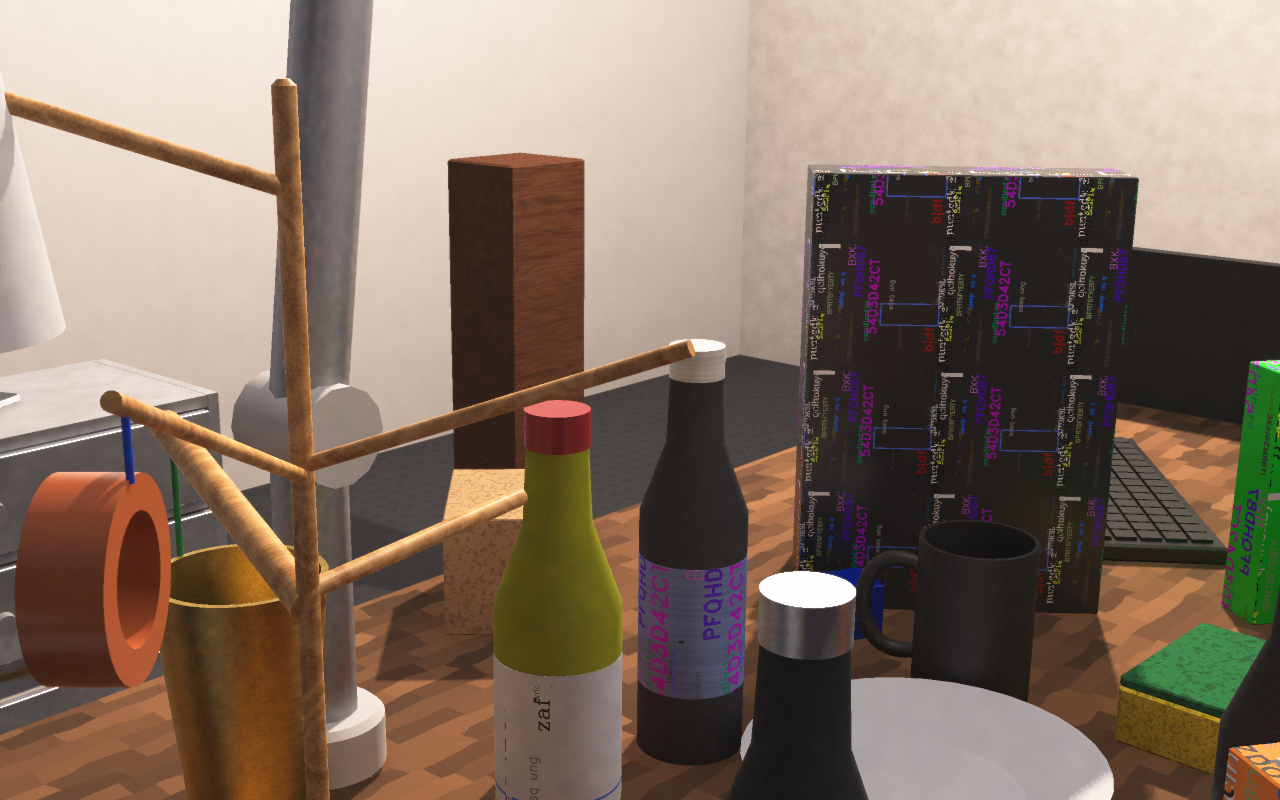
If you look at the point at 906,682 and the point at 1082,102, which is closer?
the point at 906,682

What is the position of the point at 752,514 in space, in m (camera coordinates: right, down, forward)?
(0.093, 0.095, 1.241)

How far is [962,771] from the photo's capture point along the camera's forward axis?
819mm

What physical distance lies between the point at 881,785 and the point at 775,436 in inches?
130.75

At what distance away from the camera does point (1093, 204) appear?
973 millimetres

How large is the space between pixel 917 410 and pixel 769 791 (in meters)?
0.574

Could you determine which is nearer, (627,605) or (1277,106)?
(627,605)

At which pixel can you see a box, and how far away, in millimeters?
(961,364), 1002 millimeters

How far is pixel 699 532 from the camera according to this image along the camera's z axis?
795mm

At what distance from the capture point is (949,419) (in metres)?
1.012

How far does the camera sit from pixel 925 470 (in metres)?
1.022

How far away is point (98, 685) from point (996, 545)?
68.0 centimetres

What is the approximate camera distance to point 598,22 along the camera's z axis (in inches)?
168.07

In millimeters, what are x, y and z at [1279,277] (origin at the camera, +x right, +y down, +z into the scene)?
(628, -120, 1476)

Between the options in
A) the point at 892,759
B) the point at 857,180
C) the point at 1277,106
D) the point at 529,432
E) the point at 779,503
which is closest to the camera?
the point at 529,432

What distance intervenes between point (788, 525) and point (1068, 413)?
28.2cm

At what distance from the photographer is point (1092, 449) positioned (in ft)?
3.328

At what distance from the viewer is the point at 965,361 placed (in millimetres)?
1002
